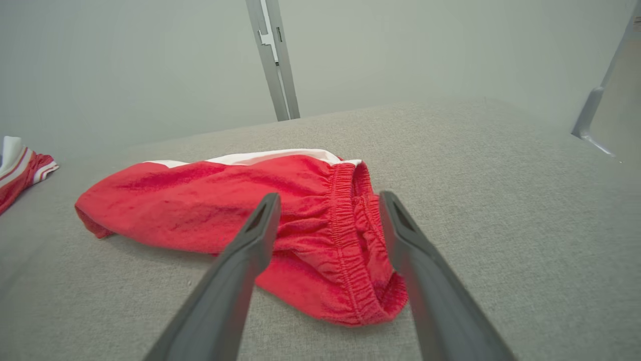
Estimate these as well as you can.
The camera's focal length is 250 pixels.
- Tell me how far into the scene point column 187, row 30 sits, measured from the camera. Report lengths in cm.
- ~63.5cm
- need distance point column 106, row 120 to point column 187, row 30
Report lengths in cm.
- ~39.9cm
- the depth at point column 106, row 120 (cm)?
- ~75.1cm
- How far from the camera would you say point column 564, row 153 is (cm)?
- ~29.3cm
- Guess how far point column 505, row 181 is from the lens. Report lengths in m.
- ~0.264m
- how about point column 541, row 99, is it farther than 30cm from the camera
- yes
